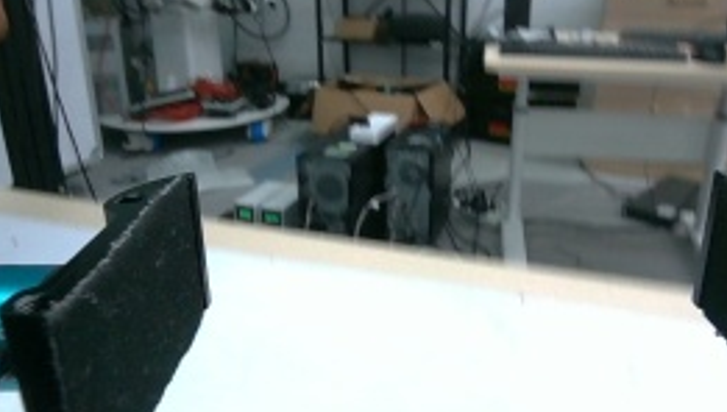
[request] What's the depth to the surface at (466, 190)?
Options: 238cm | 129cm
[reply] 238cm
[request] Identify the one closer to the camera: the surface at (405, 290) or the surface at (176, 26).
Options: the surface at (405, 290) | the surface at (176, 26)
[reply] the surface at (405, 290)
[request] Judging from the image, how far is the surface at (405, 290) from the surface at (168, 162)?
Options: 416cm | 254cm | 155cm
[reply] 254cm
